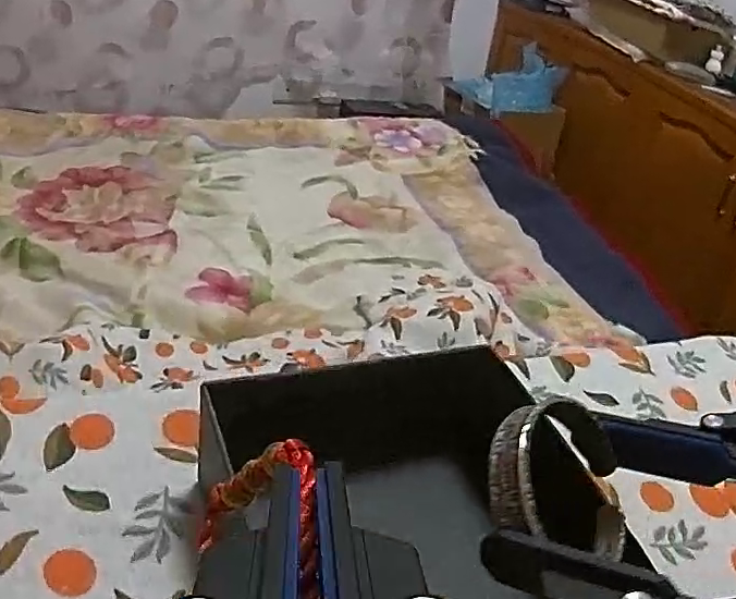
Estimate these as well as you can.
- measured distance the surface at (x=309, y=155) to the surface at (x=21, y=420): 1.06 metres
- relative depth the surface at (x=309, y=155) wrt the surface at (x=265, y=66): -0.74 metres
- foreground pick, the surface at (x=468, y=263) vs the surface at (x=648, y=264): the surface at (x=468, y=263)
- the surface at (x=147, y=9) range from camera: 1.77 metres
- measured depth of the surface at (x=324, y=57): 2.05 metres
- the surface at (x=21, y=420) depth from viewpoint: 0.27 metres
